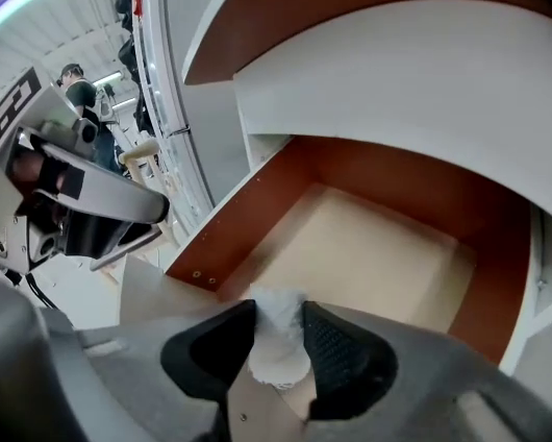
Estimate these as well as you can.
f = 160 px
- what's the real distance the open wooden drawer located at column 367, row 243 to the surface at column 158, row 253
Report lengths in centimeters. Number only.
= 119.5
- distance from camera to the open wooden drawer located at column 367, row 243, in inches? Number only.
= 7.3
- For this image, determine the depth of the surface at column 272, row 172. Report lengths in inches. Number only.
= 9.0
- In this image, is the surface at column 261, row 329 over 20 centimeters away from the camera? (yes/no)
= No
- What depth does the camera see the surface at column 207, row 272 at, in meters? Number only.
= 0.226
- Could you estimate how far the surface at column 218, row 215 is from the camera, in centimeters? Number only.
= 20.5
